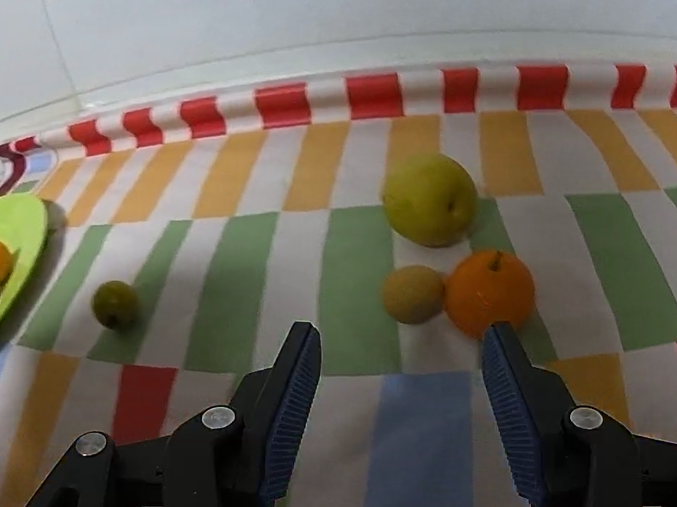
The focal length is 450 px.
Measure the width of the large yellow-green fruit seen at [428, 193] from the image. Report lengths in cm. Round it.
5 centimetres.
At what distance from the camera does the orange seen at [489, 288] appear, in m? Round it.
0.18 metres.
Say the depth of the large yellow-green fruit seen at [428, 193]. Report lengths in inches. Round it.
9 inches.
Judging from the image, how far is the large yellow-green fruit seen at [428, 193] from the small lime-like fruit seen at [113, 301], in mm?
179 millimetres.
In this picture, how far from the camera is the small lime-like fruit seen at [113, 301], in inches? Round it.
8 inches.
